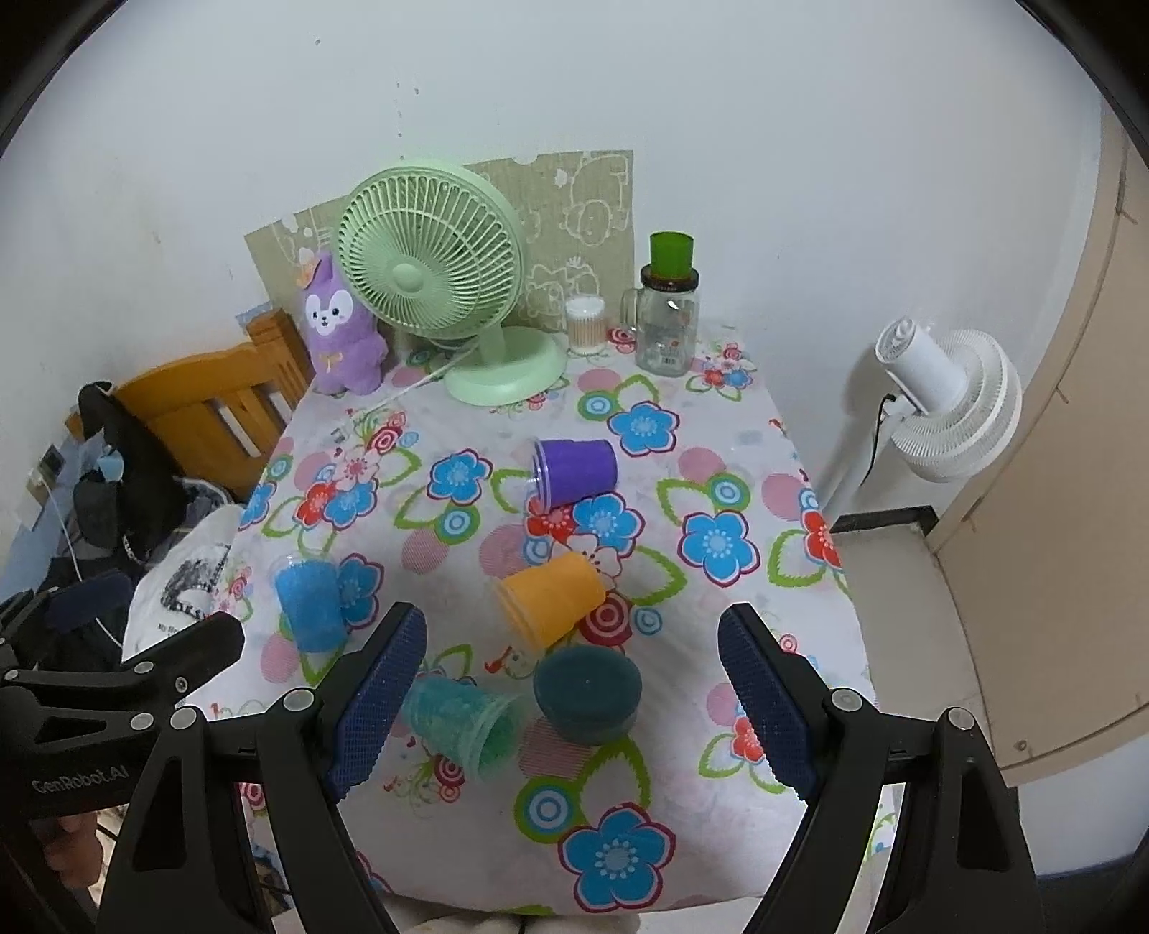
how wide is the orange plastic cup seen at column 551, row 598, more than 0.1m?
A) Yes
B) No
B)
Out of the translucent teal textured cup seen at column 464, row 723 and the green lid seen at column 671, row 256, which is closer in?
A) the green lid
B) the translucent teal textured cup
B)
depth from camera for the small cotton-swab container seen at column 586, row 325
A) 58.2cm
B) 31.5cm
A)
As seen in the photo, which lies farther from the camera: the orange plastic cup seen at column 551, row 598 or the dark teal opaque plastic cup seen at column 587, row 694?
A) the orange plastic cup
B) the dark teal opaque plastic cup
A)
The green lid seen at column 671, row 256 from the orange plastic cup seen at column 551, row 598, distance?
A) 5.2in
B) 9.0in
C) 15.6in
C)
